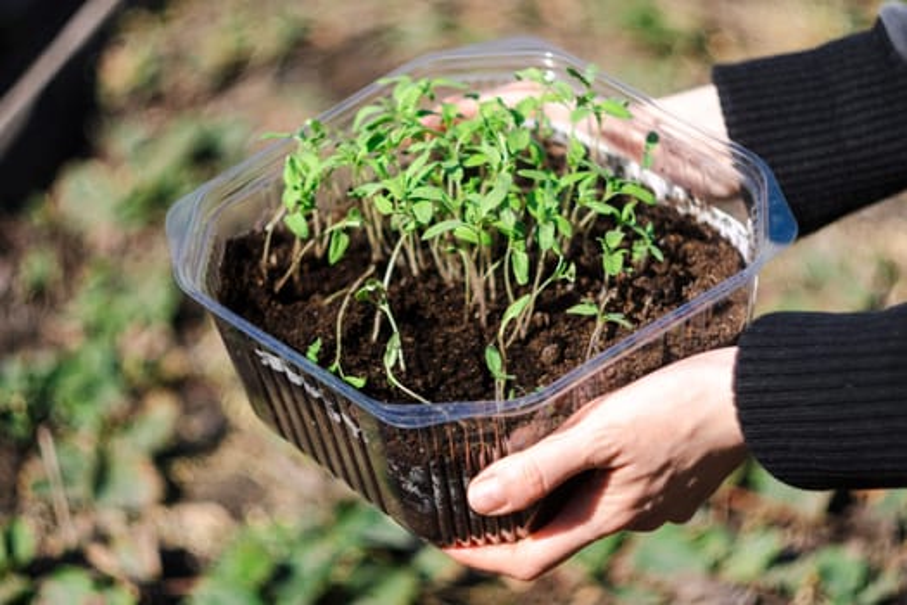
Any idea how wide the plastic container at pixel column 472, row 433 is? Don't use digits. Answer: Two hundred three millimetres
